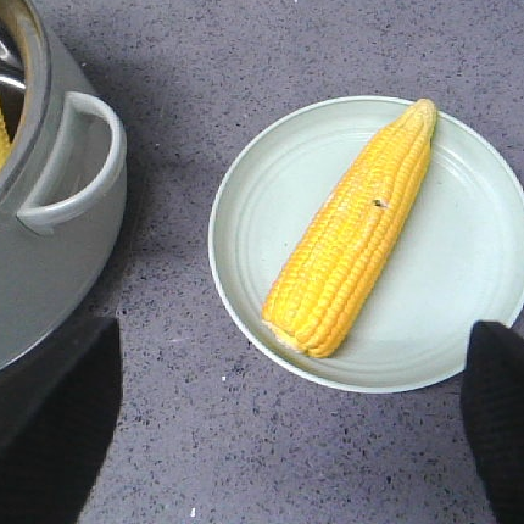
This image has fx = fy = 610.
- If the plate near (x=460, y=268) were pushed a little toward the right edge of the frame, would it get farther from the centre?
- yes
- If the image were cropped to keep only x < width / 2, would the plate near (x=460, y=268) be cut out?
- yes
